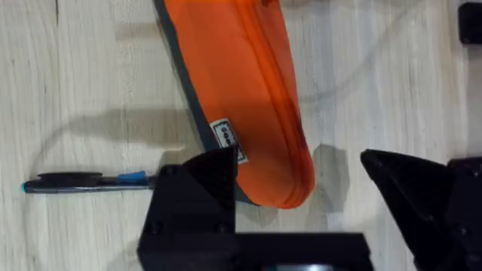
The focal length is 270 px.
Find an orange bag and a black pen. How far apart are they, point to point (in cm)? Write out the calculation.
Orange bag: at (227, 35), depth ≈ 20.0 cm
Black pen: at (54, 183), depth ≈ 21.8 cm
Gap across the image ≈ 17.7 cm
Depth gap = 21.8 - 20.0 = 1.8 cm
Total distance = sqrt(gap across the image^2 + depth gap^2) = sqrt(17.7^2 + 1.8^2) = 17.8 cm
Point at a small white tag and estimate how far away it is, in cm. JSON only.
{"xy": [227, 138], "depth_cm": 21.4}
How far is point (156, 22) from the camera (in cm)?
24.5
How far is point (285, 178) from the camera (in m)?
0.200
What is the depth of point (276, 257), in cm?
10.4
